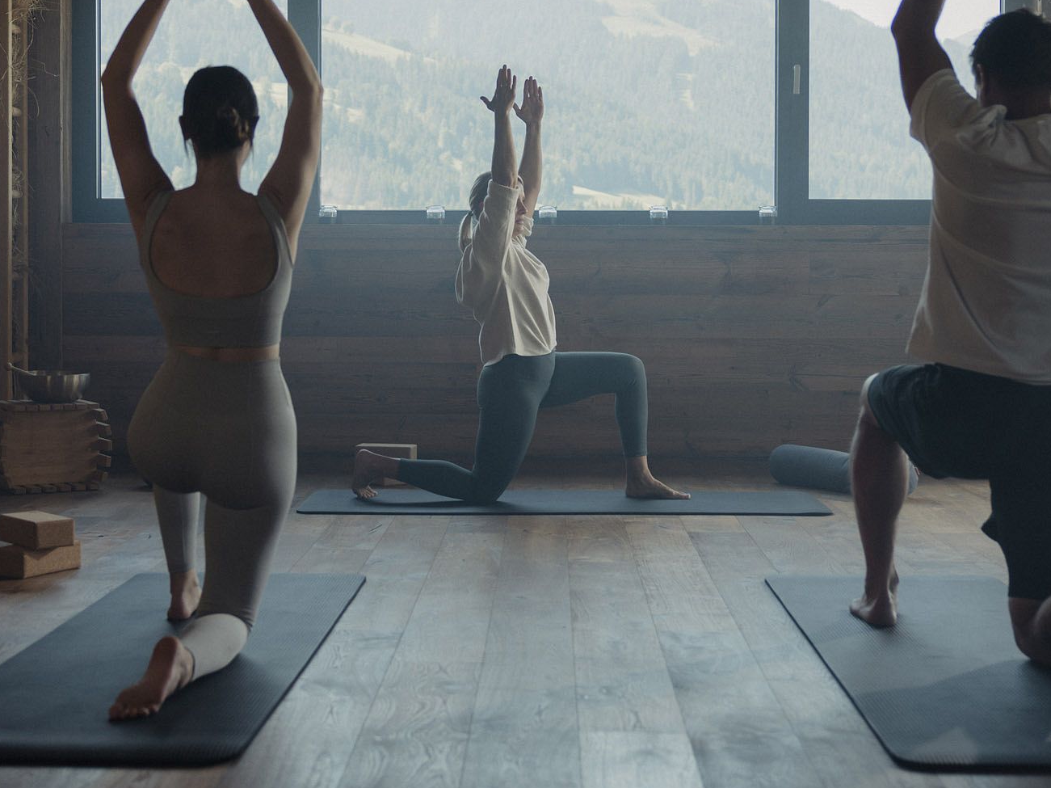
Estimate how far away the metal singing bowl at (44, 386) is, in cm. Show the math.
Edges: (9, 367), (90, 377)
Real span ≈ 32.2 cm
Span in pixels = sqrt((90 - 9)^2 + (377 - 367)^2) = 82 px
Focal length ≈ 1280 px
Distance from the camera = focal length * real span / span in pixels = 1280 * 32.2 / 82 = 502.6 cm
